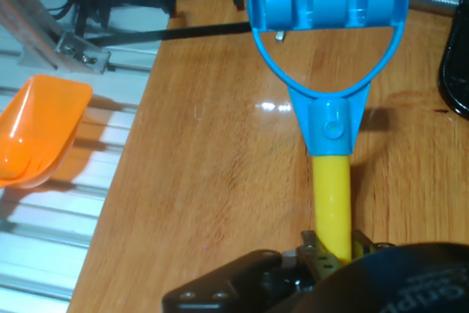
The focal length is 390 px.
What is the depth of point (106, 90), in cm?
40.6
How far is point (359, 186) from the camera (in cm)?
34.5
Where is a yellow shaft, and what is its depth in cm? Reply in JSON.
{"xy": [330, 166], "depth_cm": 16.4}
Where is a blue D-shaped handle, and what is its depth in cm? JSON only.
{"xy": [330, 112], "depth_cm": 16.2}
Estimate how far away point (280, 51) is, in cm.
40.7
